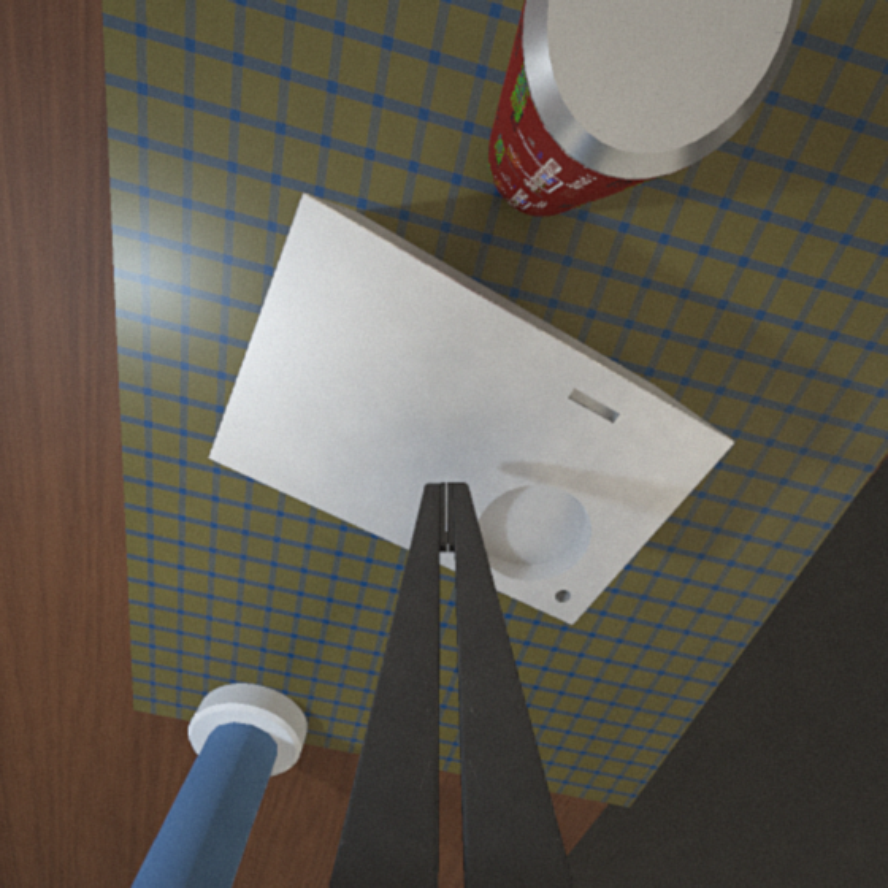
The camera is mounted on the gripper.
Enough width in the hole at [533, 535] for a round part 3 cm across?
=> yes
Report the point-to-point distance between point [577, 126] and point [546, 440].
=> ~11 cm
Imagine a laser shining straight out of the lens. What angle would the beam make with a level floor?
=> ~66°
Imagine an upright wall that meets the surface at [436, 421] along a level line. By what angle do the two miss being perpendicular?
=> ~0°
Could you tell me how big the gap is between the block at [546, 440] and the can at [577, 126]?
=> ~4 cm
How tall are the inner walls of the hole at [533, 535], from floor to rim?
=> ~1 cm
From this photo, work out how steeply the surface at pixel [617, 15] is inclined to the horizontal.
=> ~0°
